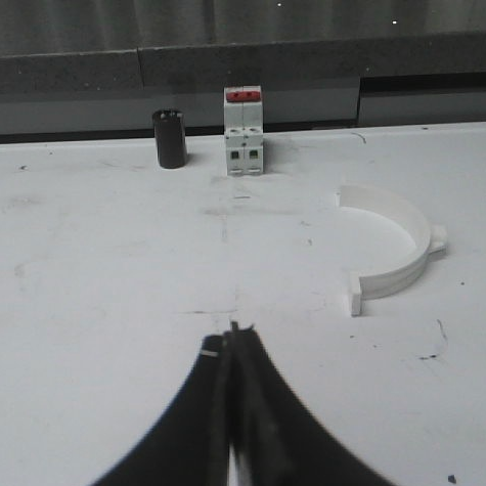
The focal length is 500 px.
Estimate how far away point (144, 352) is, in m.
0.31
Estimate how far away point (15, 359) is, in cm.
31.5
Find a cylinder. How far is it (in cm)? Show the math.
Pixel: (167, 120)
Endpoints: (166, 110), (174, 168)
Apparent size = sqrt((174 - 166)^2 + (168 - 110)^2) = 59 px
Real size: about 5.6 cm
Distance = focal length * real size / apparent size = 500 * 5.6 / 59 = 47.5 cm
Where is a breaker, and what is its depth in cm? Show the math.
Pixel: (244, 109)
Endpoints: (225, 131), (262, 130)
Apparent size = sqrt((262 - 225)^2 + (131 - 130)^2) = 37 px
Real size: about 3.4 cm
Distance = focal length * real size / apparent size = 500 * 3.4 / 37 = 45.9 cm
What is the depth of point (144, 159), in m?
0.53
